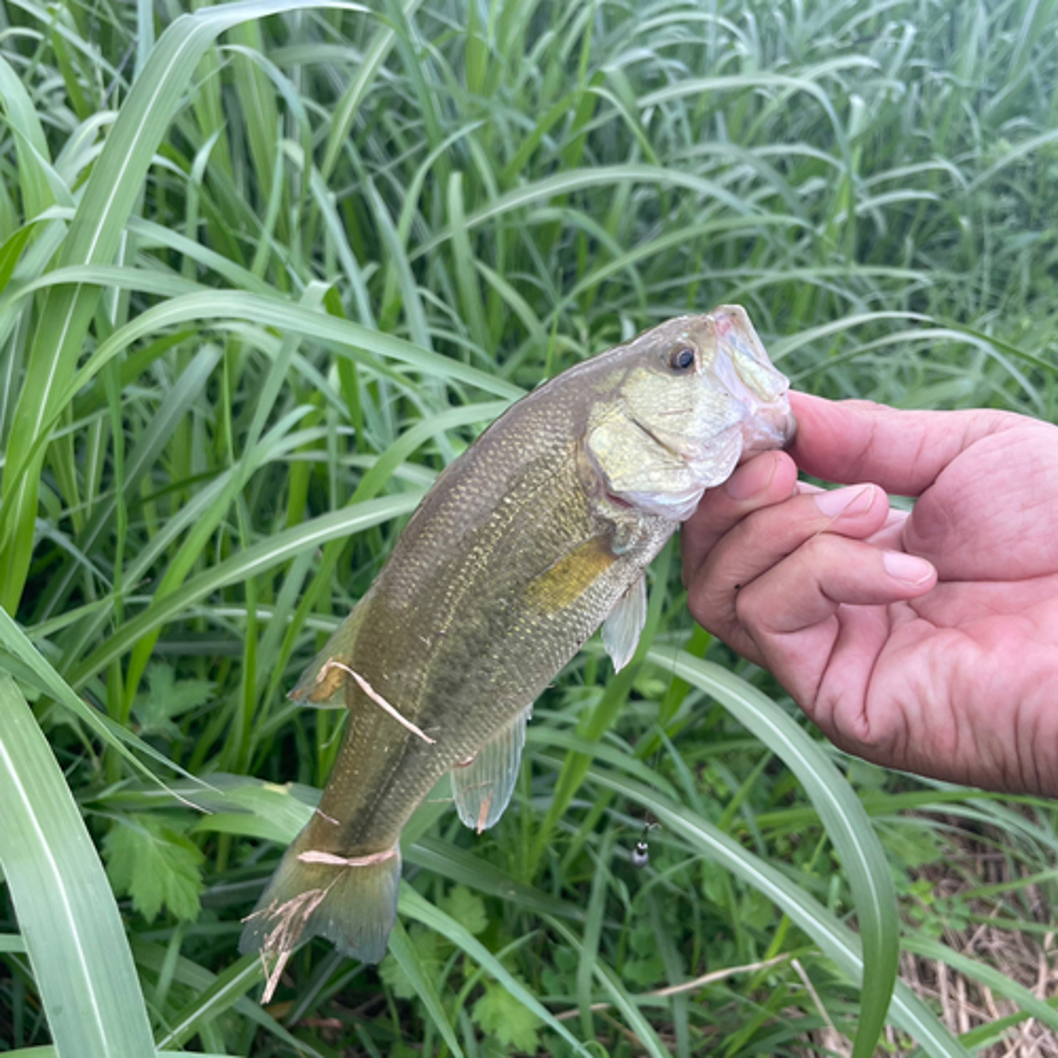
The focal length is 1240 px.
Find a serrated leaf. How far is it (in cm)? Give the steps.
Location: (155, 868)
Endpoints: (117, 826), (197, 915)
Apparent span = sqrt((197 - 117)**2 + (915 - 826)**2) = 120 px
Real span ~ 5.0 cm
Distance from the camera = focal length * real span / apparent span = 1240 * 5.0 / 120 = 51.7 cm
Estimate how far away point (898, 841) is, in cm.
70.3
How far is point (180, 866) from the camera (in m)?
0.52
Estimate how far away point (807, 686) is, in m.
0.57
